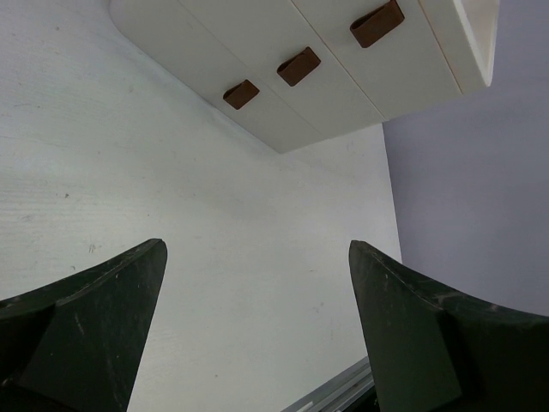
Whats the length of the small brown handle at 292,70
3.6 centimetres
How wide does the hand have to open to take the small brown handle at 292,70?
2.1 centimetres
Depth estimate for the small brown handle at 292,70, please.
30.9 centimetres
